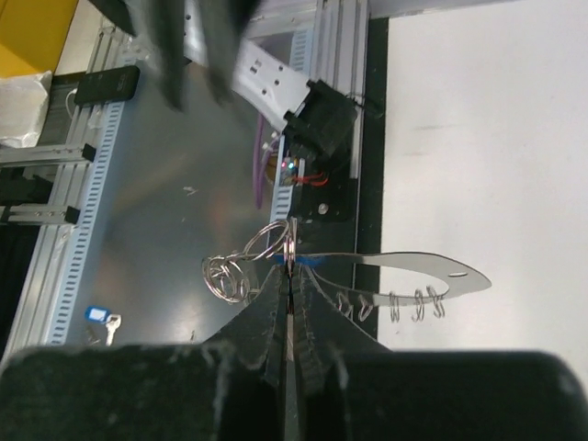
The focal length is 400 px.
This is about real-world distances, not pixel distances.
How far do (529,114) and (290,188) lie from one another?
1.128 feet

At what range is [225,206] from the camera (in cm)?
63.0

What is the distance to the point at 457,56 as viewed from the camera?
1.933ft

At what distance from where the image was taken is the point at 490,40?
1.908ft

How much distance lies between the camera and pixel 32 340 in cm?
66.6

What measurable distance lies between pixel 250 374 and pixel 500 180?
0.55m

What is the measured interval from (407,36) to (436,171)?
23.9 centimetres

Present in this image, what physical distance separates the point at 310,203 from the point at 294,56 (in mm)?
277

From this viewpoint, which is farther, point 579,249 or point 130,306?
point 130,306

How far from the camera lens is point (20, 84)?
211.0 cm

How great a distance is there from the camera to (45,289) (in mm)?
690

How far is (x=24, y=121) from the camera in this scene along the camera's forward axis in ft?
6.71

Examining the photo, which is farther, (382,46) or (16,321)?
(16,321)

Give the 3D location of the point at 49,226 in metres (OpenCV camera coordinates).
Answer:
(-0.456, 0.011, 0.733)

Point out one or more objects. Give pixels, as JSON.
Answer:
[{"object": "ring", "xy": [414, 295]}]

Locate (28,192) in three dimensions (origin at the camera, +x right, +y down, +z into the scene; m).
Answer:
(-0.518, -0.055, 0.769)

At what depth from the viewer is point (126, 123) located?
2.471 ft
